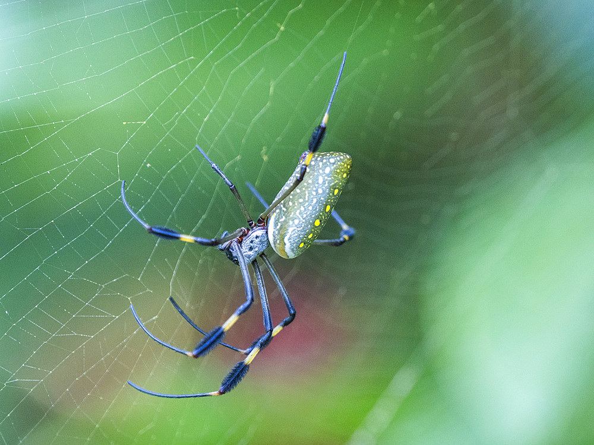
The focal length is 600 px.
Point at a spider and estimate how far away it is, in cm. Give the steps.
Pixel: (264, 232)
Edge pixels: (167, 396), (345, 52)
Span in pixels = √((345 − 167)² + (396 − 52)²) = 387 px
Real span ≈ 8.3 cm
Distance = focal length × real span / span in pixels = 600 × 8.3 / 387 = 12.9 cm
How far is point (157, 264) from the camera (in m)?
0.14
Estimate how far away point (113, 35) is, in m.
0.12
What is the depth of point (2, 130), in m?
0.10
